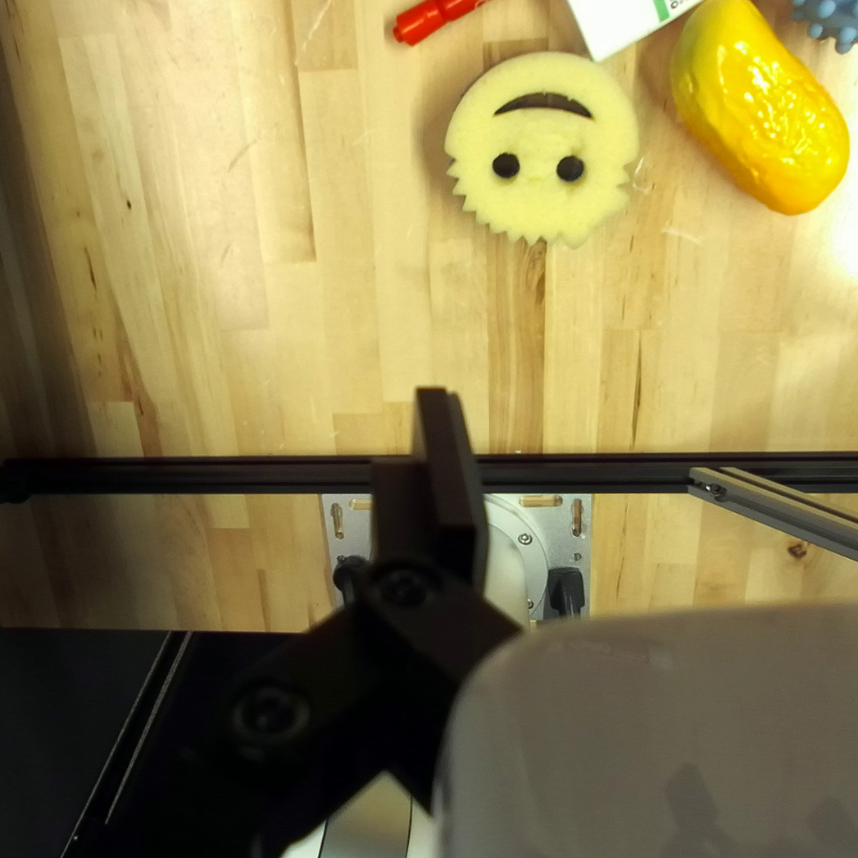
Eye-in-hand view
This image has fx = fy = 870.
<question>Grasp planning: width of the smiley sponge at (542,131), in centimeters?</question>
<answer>9.6</answer>
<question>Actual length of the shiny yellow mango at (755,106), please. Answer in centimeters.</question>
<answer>11.4</answer>
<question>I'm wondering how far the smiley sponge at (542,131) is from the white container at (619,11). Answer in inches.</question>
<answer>2.6</answer>
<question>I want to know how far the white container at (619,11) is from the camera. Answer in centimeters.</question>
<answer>44.0</answer>
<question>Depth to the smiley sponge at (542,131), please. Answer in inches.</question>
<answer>18.3</answer>
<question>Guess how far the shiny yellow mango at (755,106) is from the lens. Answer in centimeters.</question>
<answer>43.6</answer>
